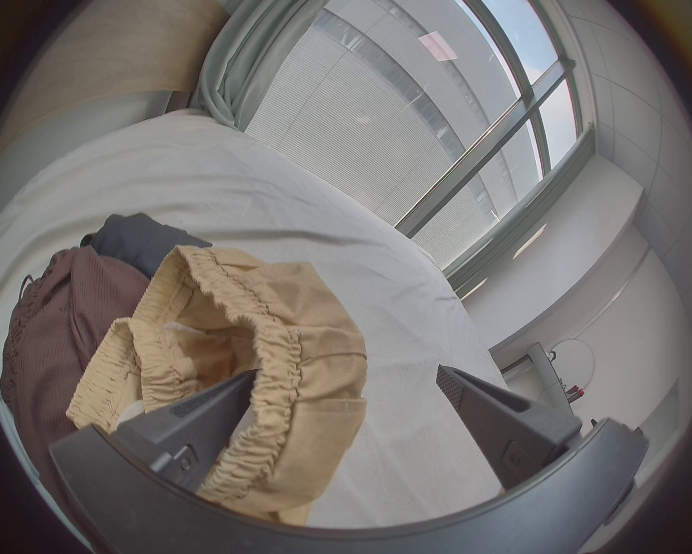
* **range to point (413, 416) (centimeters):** 28.8
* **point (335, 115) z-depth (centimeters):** 82.9
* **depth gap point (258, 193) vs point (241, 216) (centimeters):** 9.4
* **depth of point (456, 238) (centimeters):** 156.6
